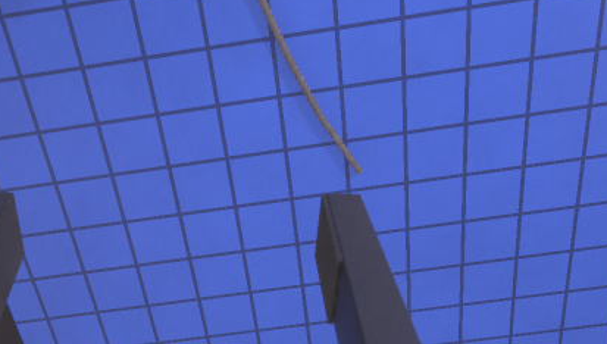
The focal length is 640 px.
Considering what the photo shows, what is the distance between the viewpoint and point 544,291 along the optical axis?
1.709 ft

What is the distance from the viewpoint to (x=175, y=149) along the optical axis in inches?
16.33

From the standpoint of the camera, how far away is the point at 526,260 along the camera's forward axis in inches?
19.78

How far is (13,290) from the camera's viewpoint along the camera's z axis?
1.502 ft

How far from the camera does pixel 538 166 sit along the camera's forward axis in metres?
0.460
